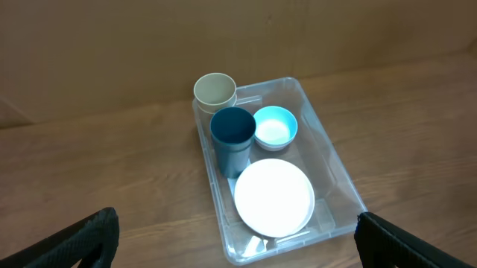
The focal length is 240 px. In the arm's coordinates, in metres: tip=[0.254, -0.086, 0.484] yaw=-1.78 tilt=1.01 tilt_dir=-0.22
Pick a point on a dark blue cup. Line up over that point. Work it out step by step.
Dark blue cup: at (232, 121)
Spot straight below the gripper: below the image
Error right in the image ≈ -0.006 m
Error up in the image ≈ 0.275 m
Image right, in the arm's axes = (cos(yaw), sin(yaw)) = (cos(-1.78), sin(-1.78)) = (-0.208, -0.978)
Image up, in the arm's axes = (-sin(yaw), cos(yaw)) = (0.978, -0.208)
Move = error right × image right + error up × image up = -0.006 × (-0.208, -0.978) + 0.275 × (0.978, -0.208) = (0.270, -0.051) m
Goal = tip + move = (0.254, -0.086) + (0.270, -0.051) = (0.524, -0.137) m
Distance to move = √(0.270² + (-0.051)²) = 0.275 m
Lined up already (within 0.02 m)? 0.275 ≥ 0.02, so no
